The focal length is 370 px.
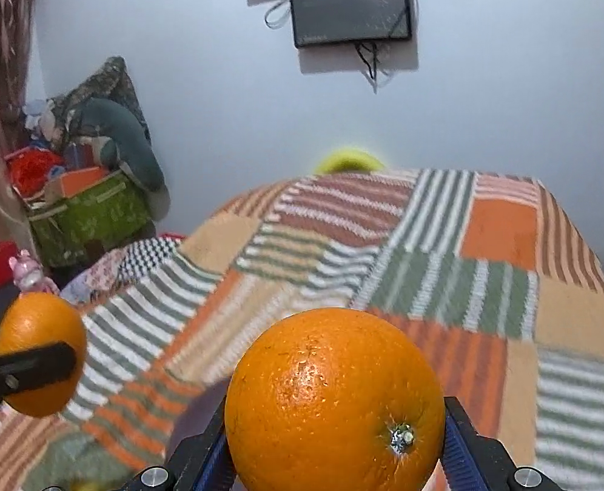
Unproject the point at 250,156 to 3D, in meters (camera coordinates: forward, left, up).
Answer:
(1.493, 0.212, 0.367)

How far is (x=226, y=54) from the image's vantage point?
132.5 cm

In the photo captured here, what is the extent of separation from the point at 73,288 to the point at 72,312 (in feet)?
3.324

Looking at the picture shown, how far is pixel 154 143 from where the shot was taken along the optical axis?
1.605 meters

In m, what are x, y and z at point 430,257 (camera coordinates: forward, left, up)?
(0.485, -0.172, -0.014)

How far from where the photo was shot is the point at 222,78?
1.374 meters

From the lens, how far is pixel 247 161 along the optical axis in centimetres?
150.8

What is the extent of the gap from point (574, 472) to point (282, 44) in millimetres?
1429

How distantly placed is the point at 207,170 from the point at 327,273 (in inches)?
48.45

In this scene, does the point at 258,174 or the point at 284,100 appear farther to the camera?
the point at 258,174

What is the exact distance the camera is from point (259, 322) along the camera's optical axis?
1.421 ft

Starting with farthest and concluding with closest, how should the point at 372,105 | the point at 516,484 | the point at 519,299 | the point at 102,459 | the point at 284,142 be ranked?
1. the point at 284,142
2. the point at 372,105
3. the point at 519,299
4. the point at 102,459
5. the point at 516,484

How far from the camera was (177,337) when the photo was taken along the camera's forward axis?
1.443 ft

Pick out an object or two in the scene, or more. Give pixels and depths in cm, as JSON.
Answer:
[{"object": "blanket", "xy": [470, 287], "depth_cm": 42.1}, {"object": "plate", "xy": [194, 420], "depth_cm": 29.9}]

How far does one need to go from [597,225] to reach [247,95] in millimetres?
1437

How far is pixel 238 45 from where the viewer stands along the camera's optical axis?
1.294 m

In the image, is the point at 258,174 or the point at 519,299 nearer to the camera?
the point at 519,299

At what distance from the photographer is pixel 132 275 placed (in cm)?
94.3
